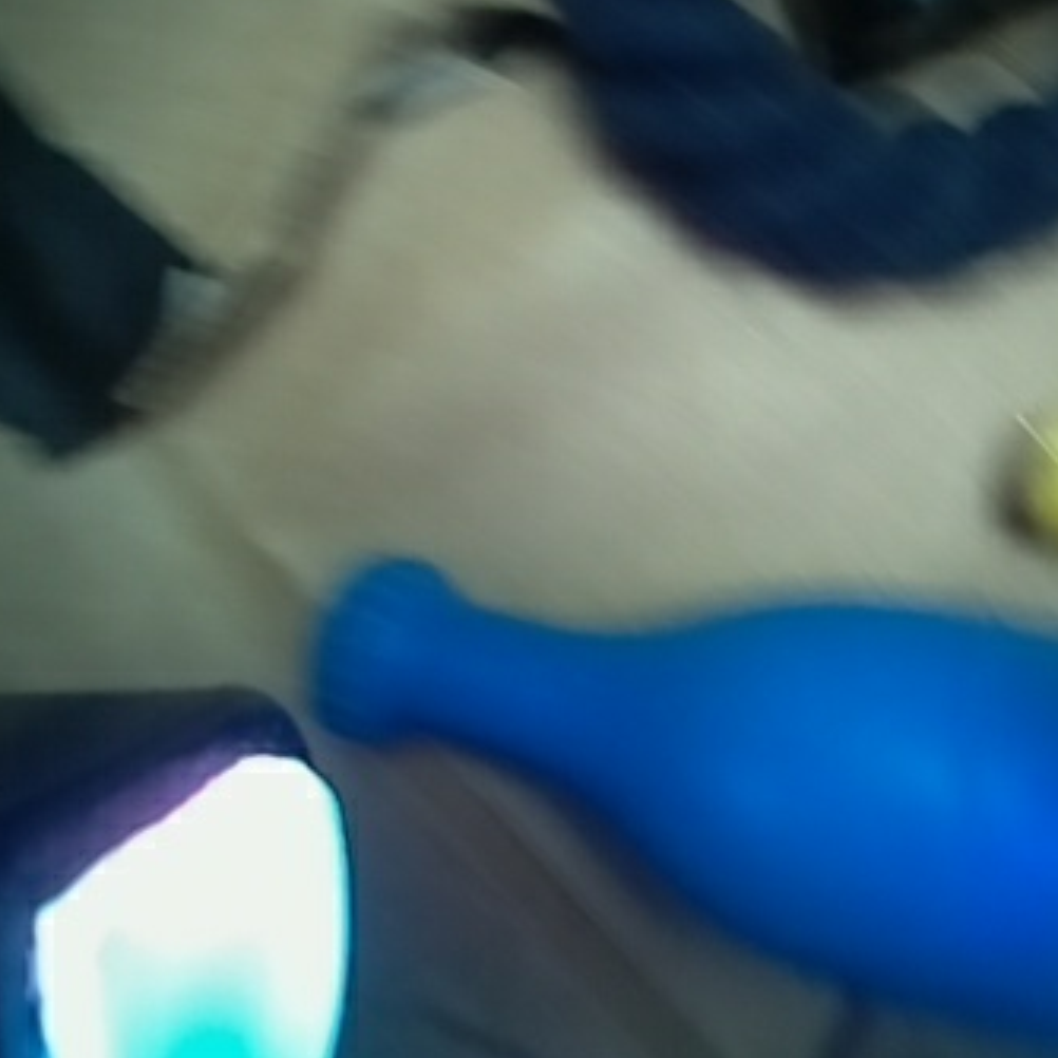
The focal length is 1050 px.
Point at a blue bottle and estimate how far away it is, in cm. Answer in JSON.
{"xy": [888, 793], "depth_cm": 7.3}
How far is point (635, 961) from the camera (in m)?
0.095
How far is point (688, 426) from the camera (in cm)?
10.2
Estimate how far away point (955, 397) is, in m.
0.102
